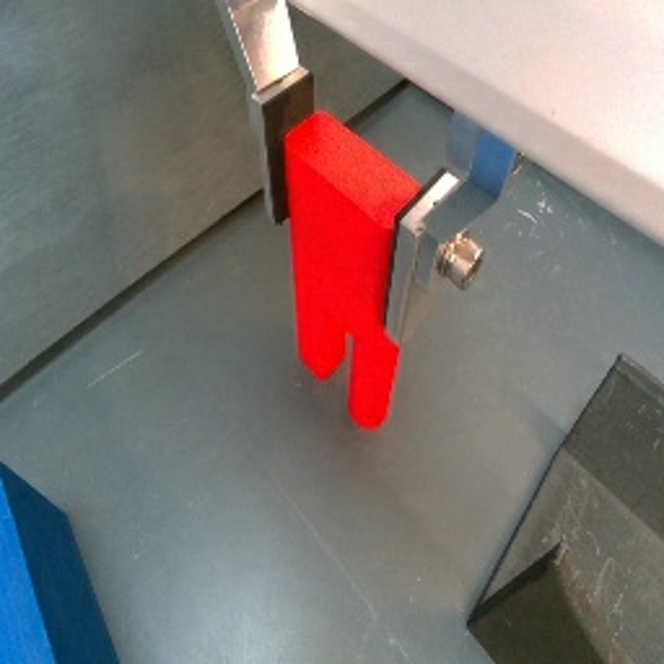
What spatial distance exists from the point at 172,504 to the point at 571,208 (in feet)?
0.92

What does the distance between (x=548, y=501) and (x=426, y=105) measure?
0.25 m

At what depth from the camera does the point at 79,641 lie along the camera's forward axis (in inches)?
5.24

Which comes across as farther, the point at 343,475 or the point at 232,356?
the point at 232,356

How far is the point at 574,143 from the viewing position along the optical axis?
6.1 centimetres

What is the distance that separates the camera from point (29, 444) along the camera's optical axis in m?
0.20

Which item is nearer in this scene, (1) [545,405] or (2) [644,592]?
(2) [644,592]

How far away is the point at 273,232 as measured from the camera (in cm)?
26.1

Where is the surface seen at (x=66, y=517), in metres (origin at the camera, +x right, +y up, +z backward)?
(-0.114, -0.062, -0.177)

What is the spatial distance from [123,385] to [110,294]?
0.04 meters

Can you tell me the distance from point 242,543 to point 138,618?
45 mm

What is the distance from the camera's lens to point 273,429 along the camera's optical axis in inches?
7.85

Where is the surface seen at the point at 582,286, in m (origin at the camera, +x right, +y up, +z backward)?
(0.155, 0.020, -0.241)

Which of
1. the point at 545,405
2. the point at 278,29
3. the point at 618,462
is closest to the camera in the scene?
the point at 278,29

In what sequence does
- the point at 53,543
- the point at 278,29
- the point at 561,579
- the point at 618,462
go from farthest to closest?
the point at 618,462, the point at 53,543, the point at 278,29, the point at 561,579

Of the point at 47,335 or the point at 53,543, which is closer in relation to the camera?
the point at 53,543

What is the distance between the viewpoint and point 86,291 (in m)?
0.22

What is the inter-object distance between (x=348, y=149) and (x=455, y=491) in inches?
4.88

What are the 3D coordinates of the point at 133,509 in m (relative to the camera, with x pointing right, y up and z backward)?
(-0.086, -0.060, -0.181)

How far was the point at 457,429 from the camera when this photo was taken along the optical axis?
0.653 ft

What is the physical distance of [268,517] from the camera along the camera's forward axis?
18.0 cm

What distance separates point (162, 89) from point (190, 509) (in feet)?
0.58

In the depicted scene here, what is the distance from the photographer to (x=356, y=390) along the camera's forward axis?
0.18 meters
